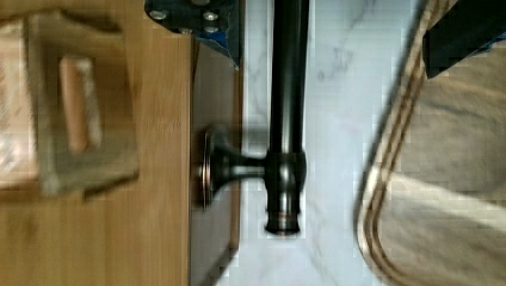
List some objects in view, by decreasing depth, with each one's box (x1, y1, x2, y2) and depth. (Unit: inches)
- wooden tray: [357, 1, 506, 286], 11.1 in
- black metal drawer handle: [200, 0, 309, 236], 9.1 in
- wooden drawer: [0, 0, 241, 286], 8.1 in

